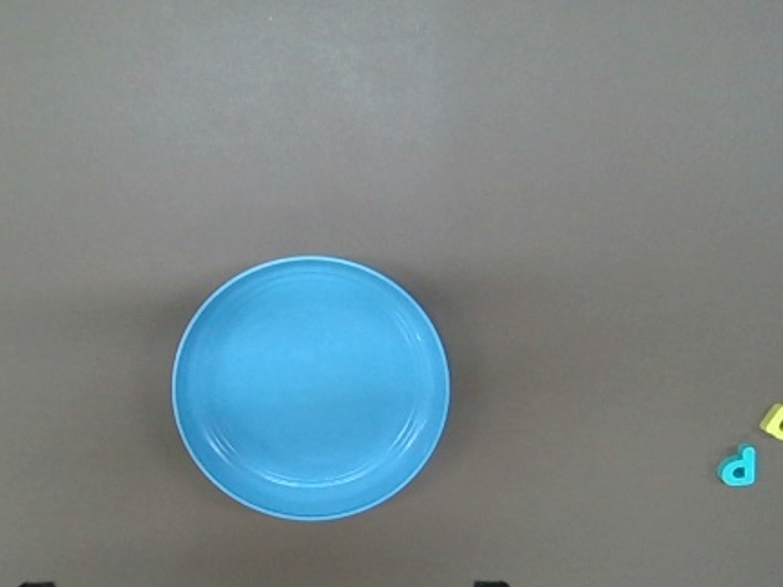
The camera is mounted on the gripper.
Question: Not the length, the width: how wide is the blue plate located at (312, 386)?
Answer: 19.6 cm wide.

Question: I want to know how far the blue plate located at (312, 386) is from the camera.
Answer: Estimated at 51.8 cm.

